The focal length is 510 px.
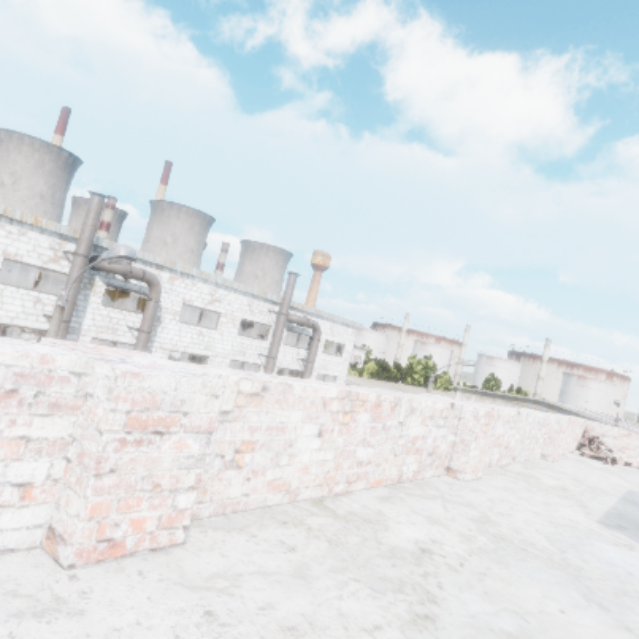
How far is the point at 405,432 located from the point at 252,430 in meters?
2.08

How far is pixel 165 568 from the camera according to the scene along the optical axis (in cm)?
221

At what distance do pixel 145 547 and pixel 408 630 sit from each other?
120 cm

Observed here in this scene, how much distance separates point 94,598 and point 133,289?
23782 mm

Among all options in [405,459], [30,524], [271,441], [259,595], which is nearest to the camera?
[30,524]

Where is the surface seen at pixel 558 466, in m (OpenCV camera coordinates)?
(4.07, 2.52, 8.94)

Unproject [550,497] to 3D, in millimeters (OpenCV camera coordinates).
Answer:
(2661, 2057, 6062)

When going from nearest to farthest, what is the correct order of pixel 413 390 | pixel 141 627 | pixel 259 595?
1. pixel 141 627
2. pixel 259 595
3. pixel 413 390

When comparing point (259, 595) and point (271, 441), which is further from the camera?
point (271, 441)

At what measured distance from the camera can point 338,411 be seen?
12.3 ft

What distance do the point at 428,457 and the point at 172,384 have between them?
3.67m

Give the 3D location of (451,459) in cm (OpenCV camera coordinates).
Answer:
(144, 155, 574)

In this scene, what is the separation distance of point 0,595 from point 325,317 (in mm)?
35341

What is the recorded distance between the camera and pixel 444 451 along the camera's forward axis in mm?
5586

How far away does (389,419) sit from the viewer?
174 inches

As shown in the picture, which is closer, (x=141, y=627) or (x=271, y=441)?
(x=141, y=627)

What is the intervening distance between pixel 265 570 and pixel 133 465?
2.71ft

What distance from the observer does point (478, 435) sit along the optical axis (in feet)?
18.9

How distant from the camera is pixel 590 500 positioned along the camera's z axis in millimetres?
6522

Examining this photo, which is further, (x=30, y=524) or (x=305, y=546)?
(x=305, y=546)

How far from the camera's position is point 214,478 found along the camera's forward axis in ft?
9.33

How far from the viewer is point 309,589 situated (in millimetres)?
2373

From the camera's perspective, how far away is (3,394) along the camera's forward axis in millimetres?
1869
